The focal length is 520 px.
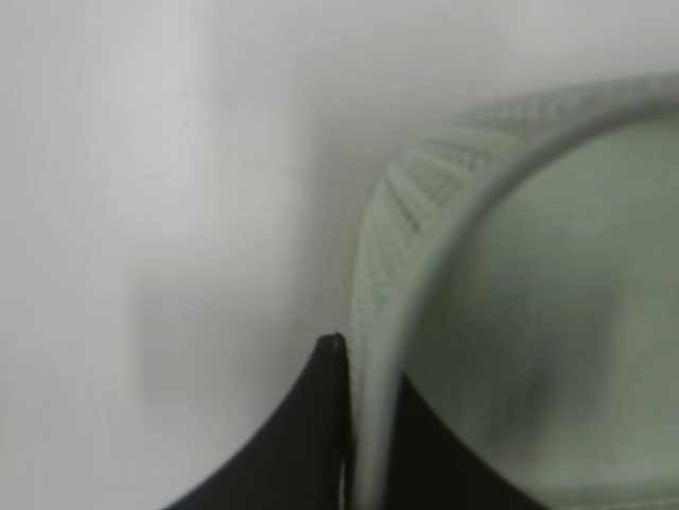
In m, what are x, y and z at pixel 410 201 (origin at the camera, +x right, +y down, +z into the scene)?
(0.020, -0.012, 0.155)

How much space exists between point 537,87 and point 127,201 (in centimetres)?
12.2

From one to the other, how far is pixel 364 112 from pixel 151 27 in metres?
0.06

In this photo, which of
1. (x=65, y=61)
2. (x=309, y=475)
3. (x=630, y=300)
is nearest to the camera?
(x=309, y=475)

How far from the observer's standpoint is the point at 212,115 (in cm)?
14.6

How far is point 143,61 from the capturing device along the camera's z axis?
141mm

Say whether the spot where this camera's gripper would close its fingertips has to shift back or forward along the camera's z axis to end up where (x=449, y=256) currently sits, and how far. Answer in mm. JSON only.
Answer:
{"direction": "forward", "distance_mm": 34}

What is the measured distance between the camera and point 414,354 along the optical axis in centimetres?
15.7

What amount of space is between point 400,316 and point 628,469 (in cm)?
9.7

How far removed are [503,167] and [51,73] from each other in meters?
0.13

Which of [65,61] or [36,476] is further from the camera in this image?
[36,476]

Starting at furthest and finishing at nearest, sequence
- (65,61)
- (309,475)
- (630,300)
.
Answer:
(630,300) → (65,61) → (309,475)

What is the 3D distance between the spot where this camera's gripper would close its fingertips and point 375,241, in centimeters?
5.0

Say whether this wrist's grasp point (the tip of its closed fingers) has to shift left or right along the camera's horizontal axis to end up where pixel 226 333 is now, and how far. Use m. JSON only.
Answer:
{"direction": "left", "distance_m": 0.039}

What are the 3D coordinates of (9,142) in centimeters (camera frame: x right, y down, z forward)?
(-9.2, -2.7, 14.4)

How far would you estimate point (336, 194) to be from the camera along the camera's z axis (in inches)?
6.08

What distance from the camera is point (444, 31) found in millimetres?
145

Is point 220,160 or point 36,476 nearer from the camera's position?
point 220,160

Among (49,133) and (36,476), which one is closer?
(49,133)

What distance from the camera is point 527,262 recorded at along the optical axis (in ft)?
0.51

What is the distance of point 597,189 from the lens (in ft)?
0.50

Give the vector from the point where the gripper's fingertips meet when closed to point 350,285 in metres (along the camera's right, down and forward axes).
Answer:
(0.000, -0.018, 0.042)

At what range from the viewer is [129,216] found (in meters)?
0.15

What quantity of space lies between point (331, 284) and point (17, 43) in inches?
4.22

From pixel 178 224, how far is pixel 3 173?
0.160ft

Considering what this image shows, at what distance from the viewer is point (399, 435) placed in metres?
0.08

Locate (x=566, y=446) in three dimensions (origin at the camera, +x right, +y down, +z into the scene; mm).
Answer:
(72, 67, 170)
